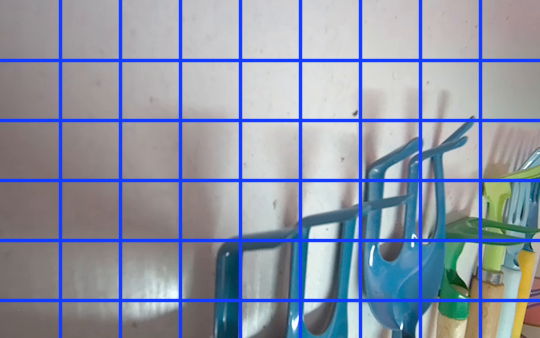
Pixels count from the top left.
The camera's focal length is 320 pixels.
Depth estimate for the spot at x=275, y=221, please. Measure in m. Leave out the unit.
0.103
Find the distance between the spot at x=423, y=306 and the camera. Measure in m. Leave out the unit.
0.172
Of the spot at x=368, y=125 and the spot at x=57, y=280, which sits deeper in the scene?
spot at x=368, y=125
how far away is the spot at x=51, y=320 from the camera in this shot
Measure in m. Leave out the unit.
0.064
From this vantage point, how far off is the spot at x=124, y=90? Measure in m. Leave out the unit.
0.066
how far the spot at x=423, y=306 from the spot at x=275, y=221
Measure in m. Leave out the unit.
0.118
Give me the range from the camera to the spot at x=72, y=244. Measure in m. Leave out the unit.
0.064
